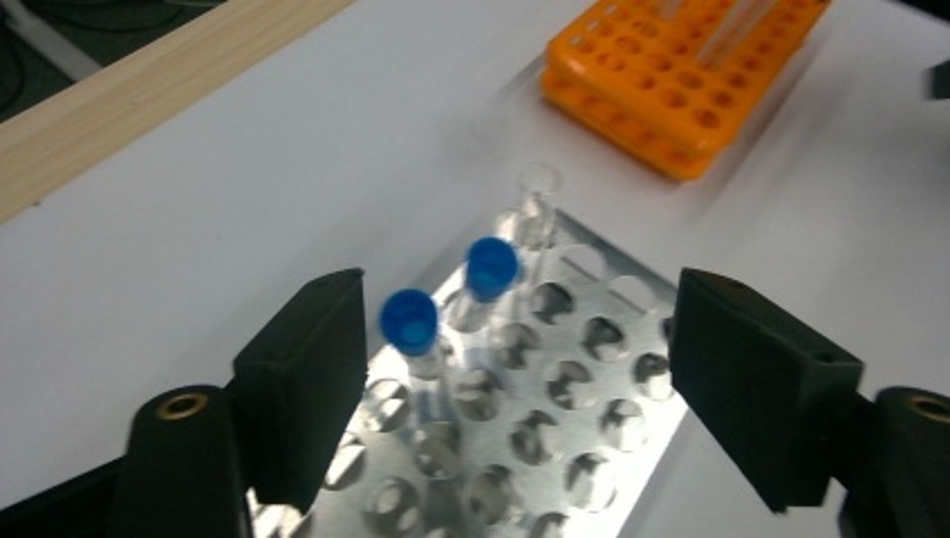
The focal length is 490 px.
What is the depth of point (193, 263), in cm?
26.6
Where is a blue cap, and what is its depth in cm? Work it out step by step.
Location: (494, 267)
Edge pixels: (492, 238), (492, 299)
Span in the image = 299 - 238 = 61 px
Actual span: about 1.8 cm
Depth = focal length * actual span / span in the image = 490 * 1.8 / 61 = 14.5 cm
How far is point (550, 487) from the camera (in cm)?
16.0
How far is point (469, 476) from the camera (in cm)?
16.0
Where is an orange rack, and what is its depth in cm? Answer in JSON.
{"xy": [668, 101], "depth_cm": 29.8}
